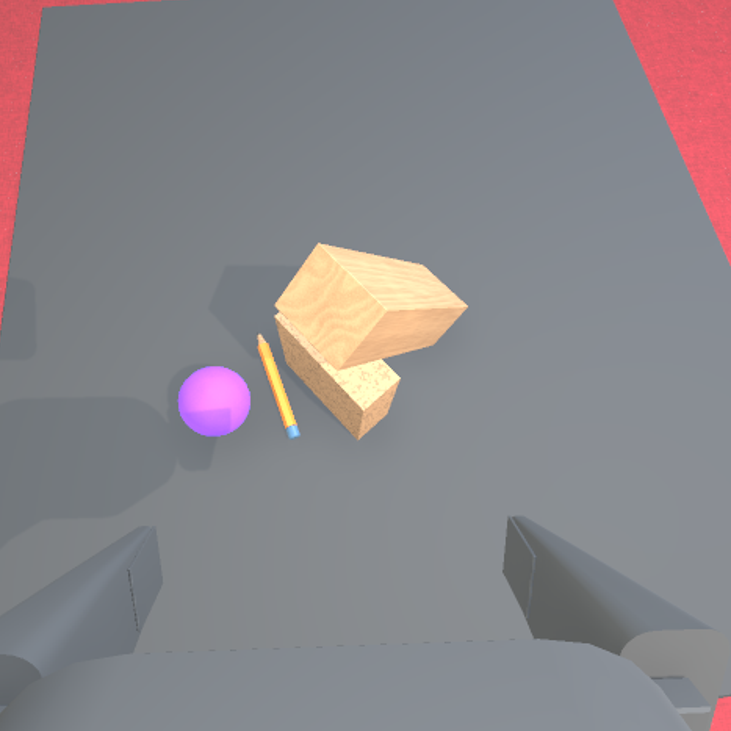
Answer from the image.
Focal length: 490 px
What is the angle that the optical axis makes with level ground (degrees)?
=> 69°
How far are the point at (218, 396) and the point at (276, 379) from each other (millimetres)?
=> 66 mm
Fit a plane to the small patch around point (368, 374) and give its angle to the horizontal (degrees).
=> 0°
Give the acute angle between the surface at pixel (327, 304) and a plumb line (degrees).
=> 51°
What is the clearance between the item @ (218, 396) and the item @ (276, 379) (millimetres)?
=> 23 mm
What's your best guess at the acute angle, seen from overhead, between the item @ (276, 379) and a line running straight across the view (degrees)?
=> 68°
